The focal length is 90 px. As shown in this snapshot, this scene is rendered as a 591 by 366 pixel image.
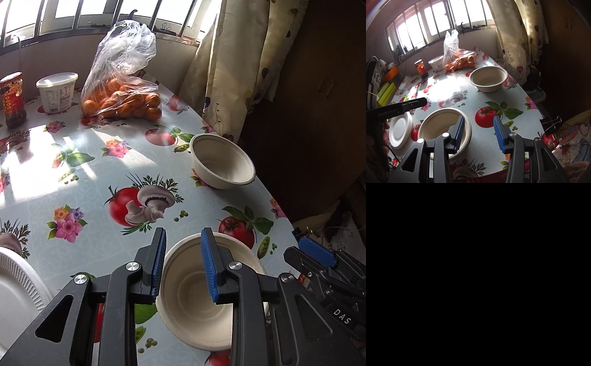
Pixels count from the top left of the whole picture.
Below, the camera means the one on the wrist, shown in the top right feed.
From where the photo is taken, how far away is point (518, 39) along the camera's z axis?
0.384m

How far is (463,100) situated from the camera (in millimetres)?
294

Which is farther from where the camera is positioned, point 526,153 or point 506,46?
point 506,46

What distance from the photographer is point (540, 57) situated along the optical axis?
671 mm

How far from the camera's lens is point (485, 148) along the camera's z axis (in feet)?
0.548

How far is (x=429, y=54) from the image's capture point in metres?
0.634

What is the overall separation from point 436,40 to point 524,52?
0.701 metres

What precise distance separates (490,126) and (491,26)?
79.1 cm

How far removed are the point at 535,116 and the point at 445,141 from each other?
0.729 feet

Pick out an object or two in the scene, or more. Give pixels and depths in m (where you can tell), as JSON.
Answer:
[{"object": "white tub", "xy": [437, 64], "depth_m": 0.513}, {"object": "binder clip", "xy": [550, 125]}, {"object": "red-lidded jar", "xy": [421, 69], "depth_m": 0.497}, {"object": "curtain", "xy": [518, 35], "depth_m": 0.372}]

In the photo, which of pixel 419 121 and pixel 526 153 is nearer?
pixel 526 153

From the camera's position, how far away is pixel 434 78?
1.591 ft

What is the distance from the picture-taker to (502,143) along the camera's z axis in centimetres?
7.2

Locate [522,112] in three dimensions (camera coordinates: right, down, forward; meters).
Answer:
(0.121, 0.045, 0.214)

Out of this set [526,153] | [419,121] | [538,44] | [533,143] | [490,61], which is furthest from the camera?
[538,44]

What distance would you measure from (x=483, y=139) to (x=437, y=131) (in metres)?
0.121

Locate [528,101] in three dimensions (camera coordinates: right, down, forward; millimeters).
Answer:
(152, 17, 228)

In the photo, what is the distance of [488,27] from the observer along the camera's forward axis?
58.4 centimetres
